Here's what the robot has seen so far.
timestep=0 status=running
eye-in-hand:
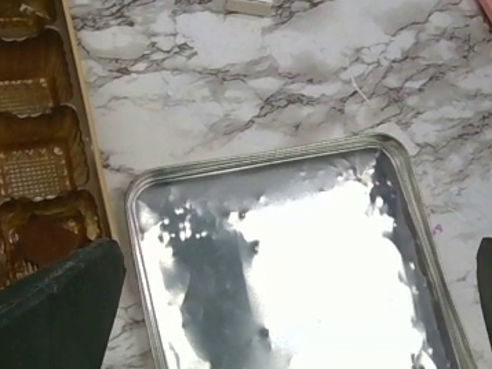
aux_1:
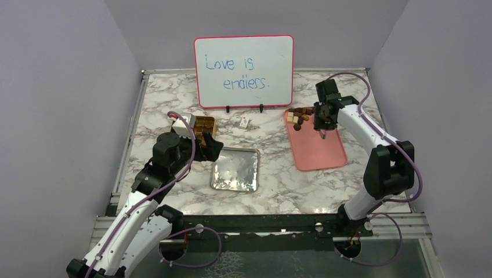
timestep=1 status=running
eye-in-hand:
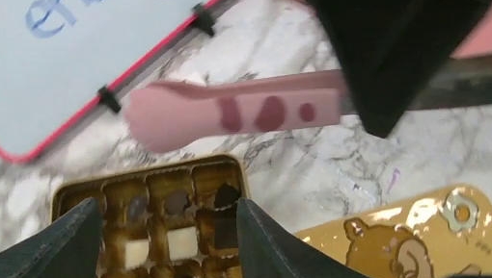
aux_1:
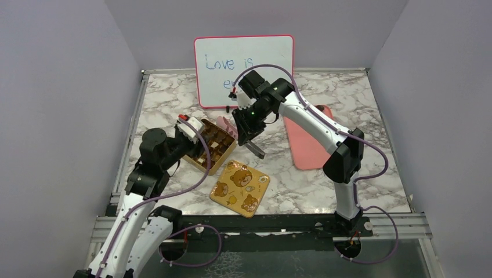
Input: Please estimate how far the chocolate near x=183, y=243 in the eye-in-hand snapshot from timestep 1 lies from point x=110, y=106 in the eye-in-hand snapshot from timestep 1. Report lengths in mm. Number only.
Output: 187
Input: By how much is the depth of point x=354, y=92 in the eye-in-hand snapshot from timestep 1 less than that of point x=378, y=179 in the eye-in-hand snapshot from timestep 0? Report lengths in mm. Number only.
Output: 190
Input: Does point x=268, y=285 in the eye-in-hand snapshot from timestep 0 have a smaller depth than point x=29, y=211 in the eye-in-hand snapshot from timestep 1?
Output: Yes
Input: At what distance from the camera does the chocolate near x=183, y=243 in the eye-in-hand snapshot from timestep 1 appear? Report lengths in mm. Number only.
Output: 363
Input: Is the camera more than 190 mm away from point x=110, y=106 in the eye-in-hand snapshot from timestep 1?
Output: Yes
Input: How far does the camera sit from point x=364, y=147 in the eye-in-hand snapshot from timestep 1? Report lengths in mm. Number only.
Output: 428
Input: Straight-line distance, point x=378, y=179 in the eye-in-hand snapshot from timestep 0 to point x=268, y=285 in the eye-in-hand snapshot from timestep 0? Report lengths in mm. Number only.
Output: 105
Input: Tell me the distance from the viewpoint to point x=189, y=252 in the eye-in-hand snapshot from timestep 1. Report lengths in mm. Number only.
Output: 358
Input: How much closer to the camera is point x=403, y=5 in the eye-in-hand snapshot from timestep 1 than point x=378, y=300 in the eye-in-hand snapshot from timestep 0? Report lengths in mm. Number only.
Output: 191
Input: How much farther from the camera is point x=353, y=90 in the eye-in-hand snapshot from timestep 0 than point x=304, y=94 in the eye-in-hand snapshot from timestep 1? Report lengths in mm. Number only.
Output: 189
